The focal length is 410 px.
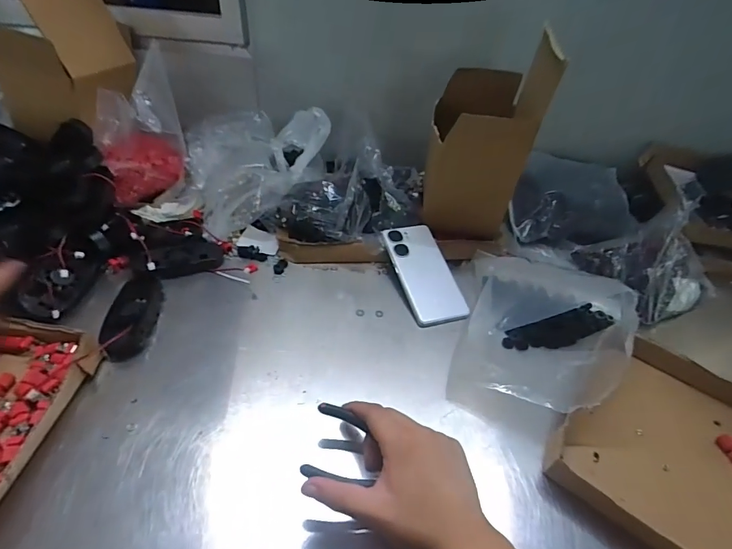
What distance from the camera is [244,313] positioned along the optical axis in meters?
0.514

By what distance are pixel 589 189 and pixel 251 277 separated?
56.8cm

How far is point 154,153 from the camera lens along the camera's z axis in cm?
67.0

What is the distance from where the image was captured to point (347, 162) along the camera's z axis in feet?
2.199

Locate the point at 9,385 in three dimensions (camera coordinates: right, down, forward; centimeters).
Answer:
(-35.9, 11.1, 40.8)

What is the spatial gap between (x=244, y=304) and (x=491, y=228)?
1.256ft

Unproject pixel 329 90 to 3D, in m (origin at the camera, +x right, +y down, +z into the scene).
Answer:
(-0.073, -0.368, 0.812)

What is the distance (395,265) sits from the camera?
570mm

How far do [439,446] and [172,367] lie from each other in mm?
299

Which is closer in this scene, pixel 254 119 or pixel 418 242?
pixel 418 242

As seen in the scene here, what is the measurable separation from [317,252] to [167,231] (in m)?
0.229

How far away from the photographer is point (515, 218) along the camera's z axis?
67.5 cm

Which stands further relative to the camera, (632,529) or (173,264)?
(173,264)

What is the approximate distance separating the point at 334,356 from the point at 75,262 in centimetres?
36.0

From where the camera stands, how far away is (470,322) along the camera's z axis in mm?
534

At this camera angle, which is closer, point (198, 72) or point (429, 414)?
point (429, 414)

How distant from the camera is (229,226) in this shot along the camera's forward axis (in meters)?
0.635

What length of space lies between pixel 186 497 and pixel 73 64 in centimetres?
60.5

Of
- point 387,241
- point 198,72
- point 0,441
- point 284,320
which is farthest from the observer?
point 198,72

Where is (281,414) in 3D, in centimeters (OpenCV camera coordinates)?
(-8.8, 14.4, 42.0)

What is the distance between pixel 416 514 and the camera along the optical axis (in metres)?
0.306

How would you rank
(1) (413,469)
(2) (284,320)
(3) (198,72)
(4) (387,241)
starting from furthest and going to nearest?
(3) (198,72)
(4) (387,241)
(2) (284,320)
(1) (413,469)

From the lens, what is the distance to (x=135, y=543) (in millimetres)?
324
